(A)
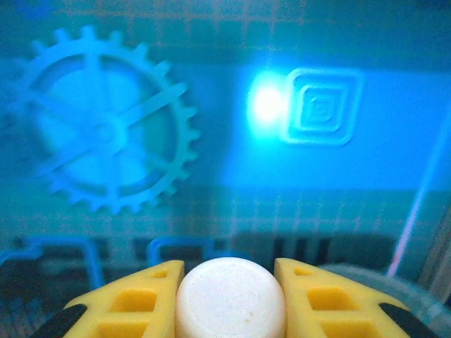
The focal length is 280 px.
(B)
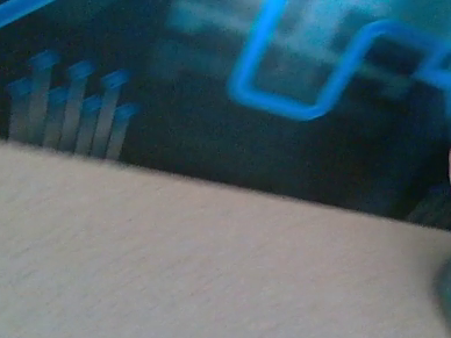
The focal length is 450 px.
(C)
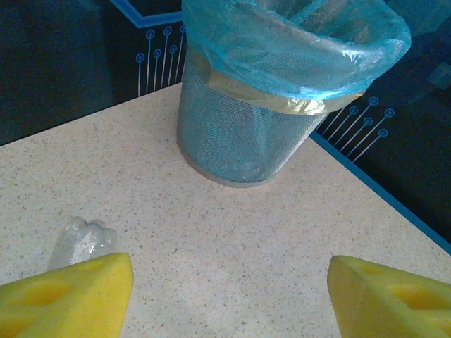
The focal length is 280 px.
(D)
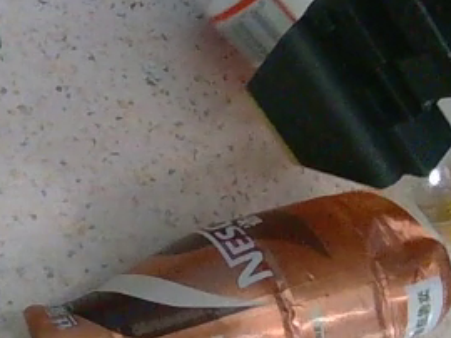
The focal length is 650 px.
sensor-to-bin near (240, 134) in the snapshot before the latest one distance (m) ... 0.373
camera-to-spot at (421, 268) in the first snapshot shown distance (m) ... 0.544
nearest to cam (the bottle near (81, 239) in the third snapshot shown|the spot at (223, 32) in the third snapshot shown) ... spot at (223, 32) in the third snapshot shown
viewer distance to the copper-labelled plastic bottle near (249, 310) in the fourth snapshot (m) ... 0.201
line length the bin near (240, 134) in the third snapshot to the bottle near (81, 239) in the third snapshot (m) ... 0.247
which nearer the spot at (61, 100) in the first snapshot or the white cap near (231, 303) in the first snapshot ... white cap near (231, 303) in the first snapshot
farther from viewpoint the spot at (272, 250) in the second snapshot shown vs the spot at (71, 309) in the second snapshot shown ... spot at (272, 250) in the second snapshot shown
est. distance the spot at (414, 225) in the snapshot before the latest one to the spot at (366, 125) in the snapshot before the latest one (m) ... 0.224
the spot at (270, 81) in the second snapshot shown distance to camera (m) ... 0.554
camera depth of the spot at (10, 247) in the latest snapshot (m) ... 0.222
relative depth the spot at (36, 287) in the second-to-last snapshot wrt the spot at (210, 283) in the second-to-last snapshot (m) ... -0.299
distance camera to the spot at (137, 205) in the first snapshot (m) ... 0.475
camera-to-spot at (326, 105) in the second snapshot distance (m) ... 0.584
